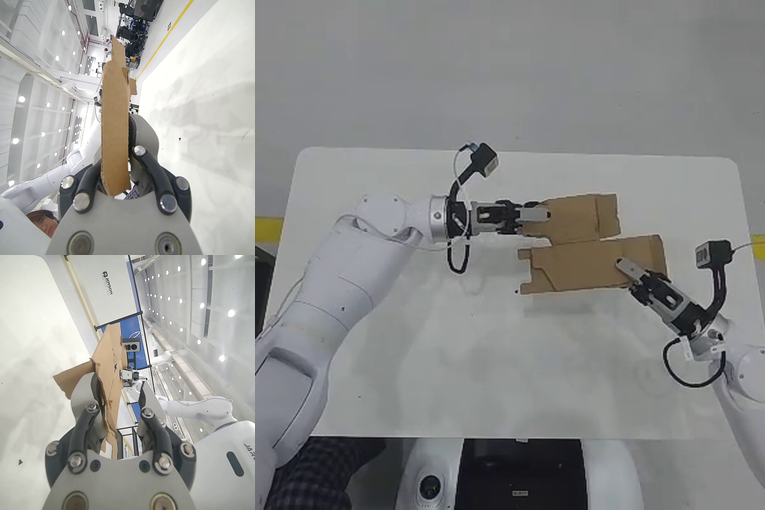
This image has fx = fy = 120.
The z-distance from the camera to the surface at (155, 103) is 0.5m.
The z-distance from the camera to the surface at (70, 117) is 6.4m.
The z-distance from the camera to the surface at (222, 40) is 0.2m.
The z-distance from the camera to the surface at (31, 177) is 4.5m.
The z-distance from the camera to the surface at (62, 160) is 6.2m.
